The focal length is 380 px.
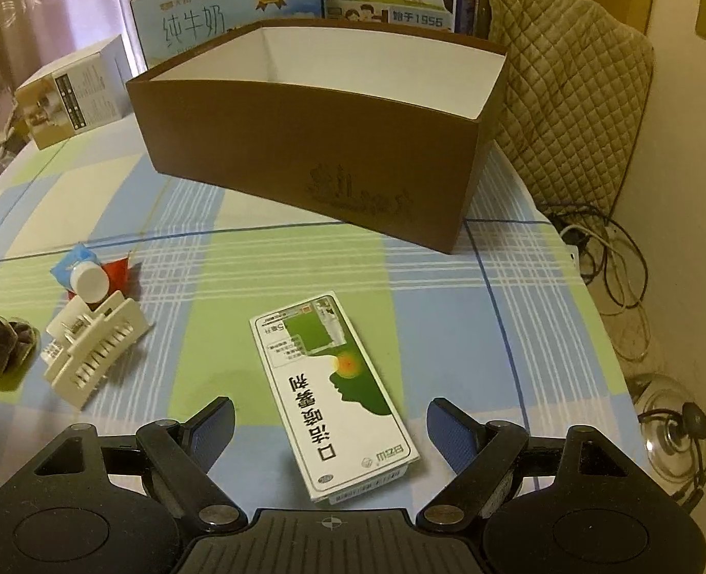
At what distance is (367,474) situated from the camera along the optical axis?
0.539ft

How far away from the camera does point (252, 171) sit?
1.076ft

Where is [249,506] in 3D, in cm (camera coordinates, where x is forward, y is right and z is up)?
(17.9, -5.6, -11.9)

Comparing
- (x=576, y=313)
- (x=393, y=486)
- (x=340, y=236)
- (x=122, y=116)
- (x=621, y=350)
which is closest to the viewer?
(x=393, y=486)

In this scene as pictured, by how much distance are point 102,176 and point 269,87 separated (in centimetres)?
29.9

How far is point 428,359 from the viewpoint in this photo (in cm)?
24.1

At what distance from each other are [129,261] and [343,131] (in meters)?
0.218

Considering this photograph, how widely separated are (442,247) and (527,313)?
0.084 metres

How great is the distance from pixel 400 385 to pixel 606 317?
0.647 m

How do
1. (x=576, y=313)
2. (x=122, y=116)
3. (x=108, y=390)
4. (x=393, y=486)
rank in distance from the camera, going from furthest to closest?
(x=122, y=116) > (x=576, y=313) > (x=108, y=390) > (x=393, y=486)

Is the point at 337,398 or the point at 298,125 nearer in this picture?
the point at 337,398

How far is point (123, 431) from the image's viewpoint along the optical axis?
0.203m

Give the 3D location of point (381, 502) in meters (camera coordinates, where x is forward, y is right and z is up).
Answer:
(0.182, 0.017, -0.114)

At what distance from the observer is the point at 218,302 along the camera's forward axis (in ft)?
0.896

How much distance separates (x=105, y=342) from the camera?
224 mm

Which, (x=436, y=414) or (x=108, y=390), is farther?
(x=108, y=390)

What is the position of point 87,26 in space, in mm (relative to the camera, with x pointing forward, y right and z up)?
(1005, -1047, 1095)

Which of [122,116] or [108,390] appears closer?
[108,390]

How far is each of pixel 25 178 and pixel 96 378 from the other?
0.471 m

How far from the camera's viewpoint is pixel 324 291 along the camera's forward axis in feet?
0.913

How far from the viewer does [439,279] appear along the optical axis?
11.20 inches

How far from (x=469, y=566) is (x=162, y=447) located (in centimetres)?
6.9

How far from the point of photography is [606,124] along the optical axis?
2.049 ft
